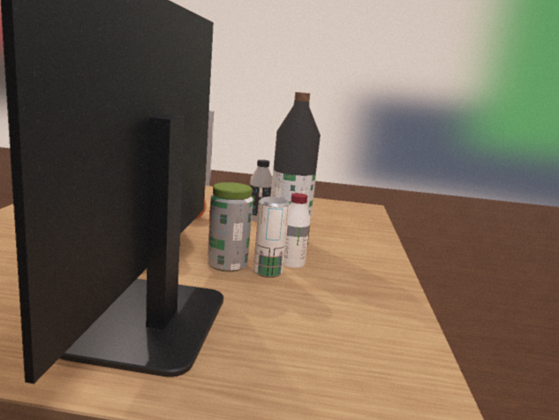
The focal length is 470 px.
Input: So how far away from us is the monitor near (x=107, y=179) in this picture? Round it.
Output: 45 cm
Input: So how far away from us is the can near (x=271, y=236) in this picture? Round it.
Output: 80 cm
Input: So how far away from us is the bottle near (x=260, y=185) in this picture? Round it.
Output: 110 cm
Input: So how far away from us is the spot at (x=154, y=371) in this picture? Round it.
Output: 53 cm
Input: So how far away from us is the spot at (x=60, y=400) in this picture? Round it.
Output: 48 cm
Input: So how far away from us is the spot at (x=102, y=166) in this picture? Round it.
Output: 44 cm
